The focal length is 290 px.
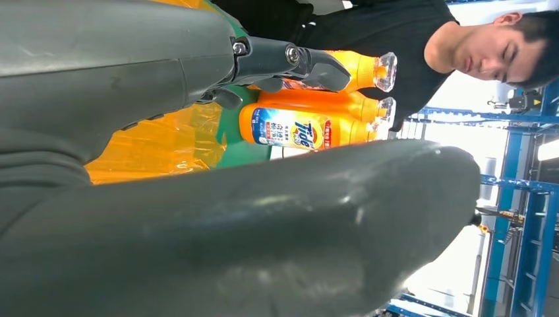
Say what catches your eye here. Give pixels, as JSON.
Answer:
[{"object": "bottles", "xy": [310, 112]}]

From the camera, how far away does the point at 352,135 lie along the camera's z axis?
1.436 feet
